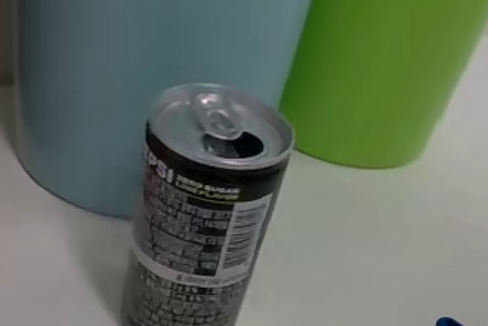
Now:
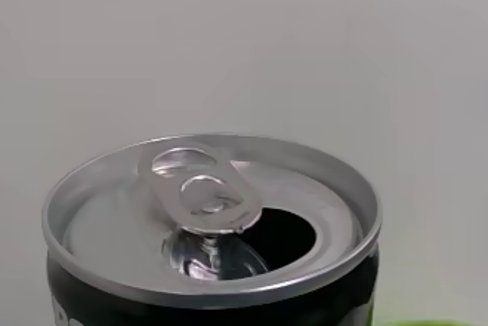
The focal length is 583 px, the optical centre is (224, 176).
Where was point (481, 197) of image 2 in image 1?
out of view
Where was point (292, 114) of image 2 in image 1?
out of view
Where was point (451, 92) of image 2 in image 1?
out of view
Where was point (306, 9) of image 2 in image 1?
out of view
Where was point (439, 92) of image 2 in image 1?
out of view
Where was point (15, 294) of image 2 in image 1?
out of view
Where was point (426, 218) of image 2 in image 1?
out of view
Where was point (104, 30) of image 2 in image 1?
out of view
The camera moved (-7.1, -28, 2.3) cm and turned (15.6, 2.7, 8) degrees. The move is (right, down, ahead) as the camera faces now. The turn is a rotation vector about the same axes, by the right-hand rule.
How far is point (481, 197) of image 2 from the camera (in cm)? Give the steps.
In image 1: out of view, so can't triangulate
Depth by eye ≈ 48.7 cm
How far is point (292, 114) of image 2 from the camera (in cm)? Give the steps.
In image 1: out of view, so can't triangulate
Depth by eye ≈ 31.3 cm
